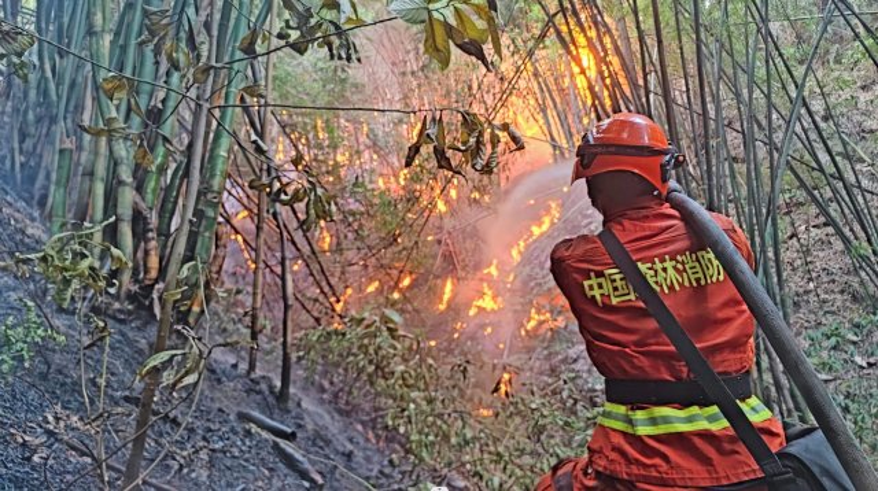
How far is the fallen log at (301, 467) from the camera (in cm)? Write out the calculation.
Opposite edges: (272, 440), (323, 486)
Real size ≈ 28.9 cm
Size in pixels = sqrt((323 - 272)^2 + (486 - 440)^2) = 69 px
Focal length ≈ 690 px
Depth = focal length * real size / size in pixels = 690 * 28.9 / 69 = 289.0 cm
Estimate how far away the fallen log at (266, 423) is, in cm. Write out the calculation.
Opposite edges: (237, 411), (297, 438)
Real size ≈ 28.6 cm
Size in pixels = sqrt((297 - 237)^2 + (438 - 411)^2) = 66 px
Depth = focal length * real size / size in pixels = 690 * 28.6 / 66 = 299.0 cm
